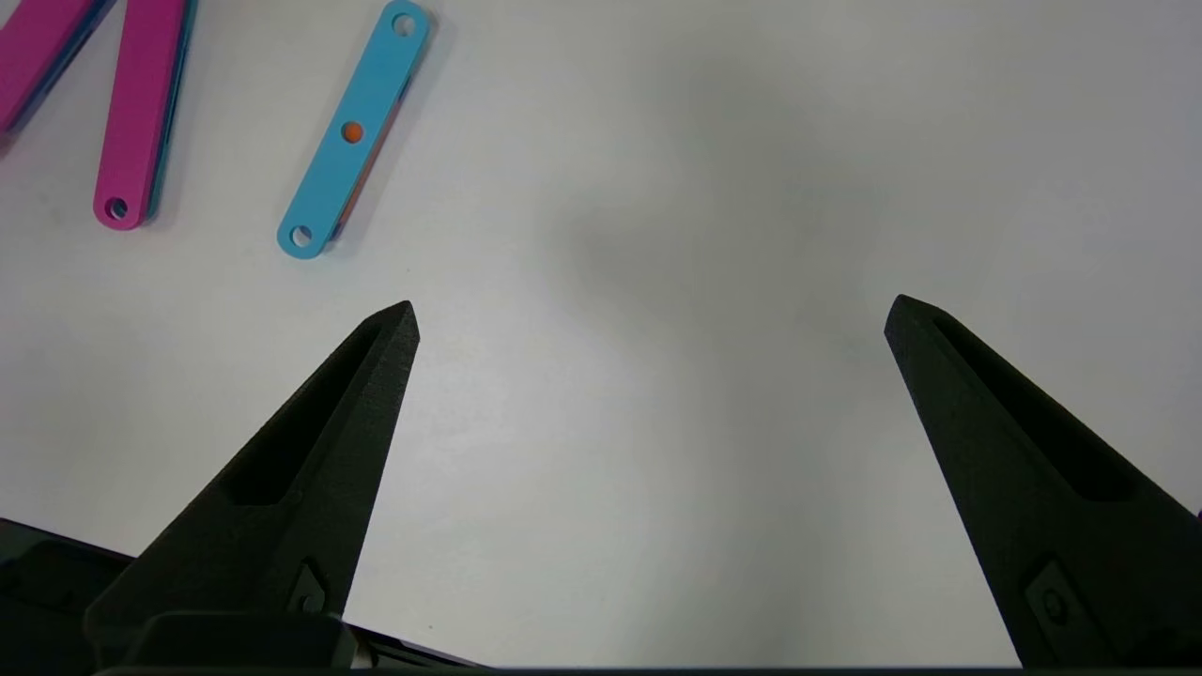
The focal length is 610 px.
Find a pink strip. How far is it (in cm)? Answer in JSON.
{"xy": [144, 78], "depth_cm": 25.5}
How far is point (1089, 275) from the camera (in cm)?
30.1
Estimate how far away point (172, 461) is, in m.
0.29
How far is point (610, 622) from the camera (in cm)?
30.8
